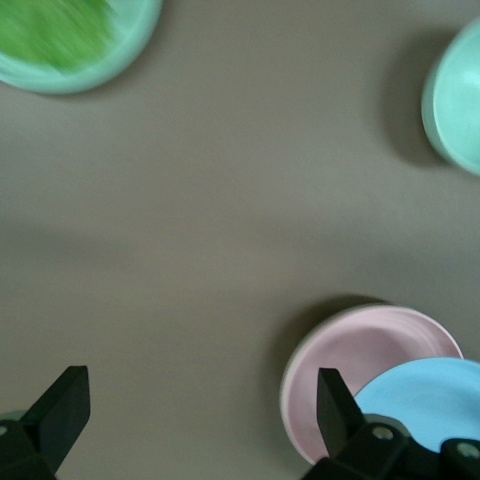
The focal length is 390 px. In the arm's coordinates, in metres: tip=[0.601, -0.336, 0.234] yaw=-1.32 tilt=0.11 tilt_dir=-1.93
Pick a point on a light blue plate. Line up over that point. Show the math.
Light blue plate: pixel (134, 19)
Spot straight below the gripper: (195, 271)
Offset right in the image ≈ -0.047 m
Offset up in the image ≈ 0.232 m
Image right, in the arm's axes = (cos(yaw), sin(yaw)) = (cos(-1.32), sin(-1.32)) = (0.248, -0.969)
Image up, in the arm's axes = (-sin(yaw), cos(yaw)) = (0.969, 0.248)
Move = offset right · image right + offset up · image up = -0.047 · (0.248, -0.969) + 0.232 · (0.969, 0.248) = (0.213, 0.103) m
Goal = tip + move = (0.601, -0.336) + (0.213, 0.103) = (0.814, -0.233) m
Length of the move = √(0.213² + 0.103²) = 0.237 m
Already lined up (within 0.02 m)? 0.237 ≥ 0.02, so no
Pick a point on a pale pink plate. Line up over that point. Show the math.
Pale pink plate: pixel (362, 342)
Spot straight below the gripper: (195, 271)
Offset right in the image ≈ 0.171 m
Offset up in the image ≈ -0.080 m
Image right, in the arm's axes = (cos(yaw), sin(yaw)) = (cos(-1.32), sin(-1.32)) = (0.248, -0.969)
Image up, in the arm's axes = (-sin(yaw), cos(yaw)) = (0.969, 0.248)
Move = offset right · image right + offset up · image up = 0.171 · (0.248, -0.969) + (-0.080) · (0.969, 0.248) = (-0.035, -0.186) m
Goal = tip + move = (0.601, -0.336) + (-0.035, -0.186) = (0.566, -0.522) m
Length of the move = √((-0.035)² + (-0.186)²) = 0.189 m
Already lined up (within 0.02 m)? 0.189 ≥ 0.02, so no
